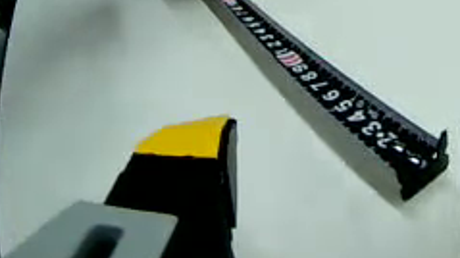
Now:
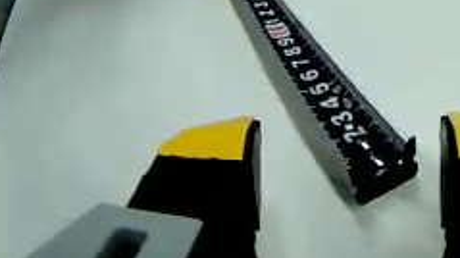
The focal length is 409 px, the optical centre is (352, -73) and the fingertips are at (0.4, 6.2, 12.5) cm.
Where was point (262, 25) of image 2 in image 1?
[274, 56]
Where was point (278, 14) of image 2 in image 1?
[285, 44]
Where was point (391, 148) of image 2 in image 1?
[424, 145]
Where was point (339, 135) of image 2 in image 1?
[373, 143]
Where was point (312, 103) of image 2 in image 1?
[341, 119]
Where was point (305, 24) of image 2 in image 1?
[315, 50]
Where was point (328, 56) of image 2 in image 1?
[345, 76]
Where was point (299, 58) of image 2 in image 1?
[317, 81]
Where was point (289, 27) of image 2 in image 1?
[300, 55]
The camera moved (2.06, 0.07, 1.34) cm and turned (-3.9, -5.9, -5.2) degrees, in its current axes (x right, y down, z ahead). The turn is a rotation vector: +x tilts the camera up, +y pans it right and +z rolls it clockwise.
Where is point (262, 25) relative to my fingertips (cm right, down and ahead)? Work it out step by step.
Same point in image 1: (274, 56)
Lens distortion: small
Corrected for the turn = (274, 56) rotated by (3.9, 5.9, 5.2) degrees = (308, 19)
Parallax in x = 308 - 262 = 46 px
Pixels from centre = 308 - 352 = -44 px
Depth = (focal length * move right - pixels from centre * move ahead) / parallax = (409 * 2.06 - (-44) * 1.34) / 46 = (842.54 - (-58.96)) / 46 = 901.5 / 46 = 19.6 cm
Right of the camera ≈ -4.5 cm
Down from the camera ≈ 4.9 cm
Offset = (right, down, depth) - fingertips = (-4.5, 4.9, 19.6) - (0.4, 6.2, 12.5) = (-4.9, -1.3, 7.1) cm
Between the fingers? no
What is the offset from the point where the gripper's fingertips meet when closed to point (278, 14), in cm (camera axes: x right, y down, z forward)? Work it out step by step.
Same point in image 1: (285, 44)
Lens distortion: small
Corrected for the turn = (285, 44) rotated by (3.9, 5.9, 5.2) degrees = (320, 9)
Parallax in x = 320 - 278 = 42 px
Pixels from centre = 320 - 352 = -32 px
Depth = (focal length * move right - pixels from centre * move ahead) / parallax = (409 * 2.06 - (-32) * 1.34) / 42 = (842.54 - (-42.88)) / 42 = 885.42 / 42 = 21.1 cm
Right of the camera ≈ -4.0 cm
Down from the camera ≈ 4.6 cm
Offset = (right, down, depth) - fingertips = (-4.0, 4.6, 21.1) - (0.4, 6.2, 12.5) = (-4.4, -1.6, 8.6) cm
Between the fingers? no
